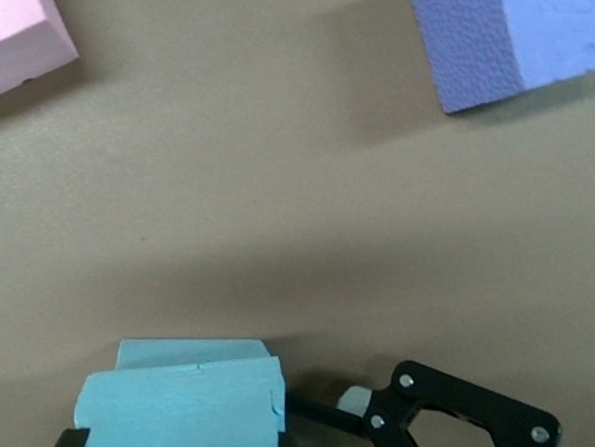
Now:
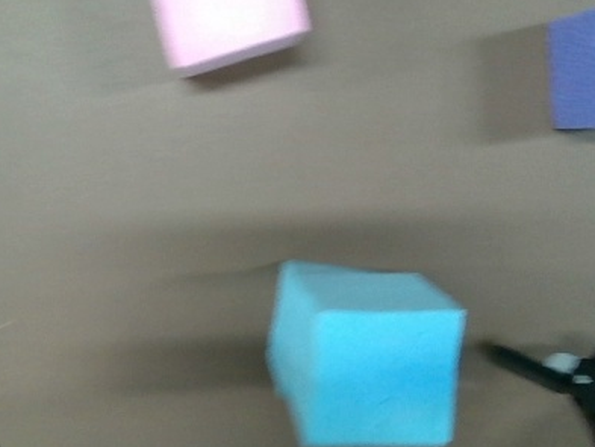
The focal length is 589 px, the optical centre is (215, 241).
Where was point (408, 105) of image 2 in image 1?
[250, 111]
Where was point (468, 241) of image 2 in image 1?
[366, 276]
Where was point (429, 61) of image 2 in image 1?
[266, 51]
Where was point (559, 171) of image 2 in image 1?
[464, 167]
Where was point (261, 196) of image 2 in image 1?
[77, 261]
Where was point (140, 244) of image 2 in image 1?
out of view
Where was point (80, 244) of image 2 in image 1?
out of view
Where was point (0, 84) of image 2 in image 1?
out of view
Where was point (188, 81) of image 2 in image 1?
out of view
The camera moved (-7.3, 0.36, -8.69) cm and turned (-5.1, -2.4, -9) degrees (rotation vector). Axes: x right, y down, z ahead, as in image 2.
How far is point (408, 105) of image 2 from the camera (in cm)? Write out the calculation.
In image 1: (250, 111)
Lens distortion: small
Corrected for the turn = (250, 111) rotated by (5.1, 2.4, 9) degrees = (301, 64)
Disparity in x = 301 - 408 = -107 px
Pixels from centre = 301 - 215 = 86 px
Depth = (focal length * move right - pixels from centre * move ahead) / disparity = (589 * (-7.3) - 86 * (-8.69)) / (-107) = (-4299.7 - (-747.34)) / (-107) = -3552.36 / (-107) = 33.2 cm
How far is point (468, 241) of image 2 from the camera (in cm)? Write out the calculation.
In image 1: (366, 276)
Lens distortion: small
Corrected for the turn = (366, 276) rotated by (5.1, 2.4, 9) degrees = (389, 249)
Disparity in x = 389 - 468 = -79 px
Pixels from centre = 389 - 215 = 174 px
Depth = (focal length * move right - pixels from centre * move ahead) / disparity = (589 * (-7.3) - 174 * (-8.69)) / (-79) = (-4299.7 - (-1512.06)) / (-79) = -2787.64 / (-79) = 35.3 cm
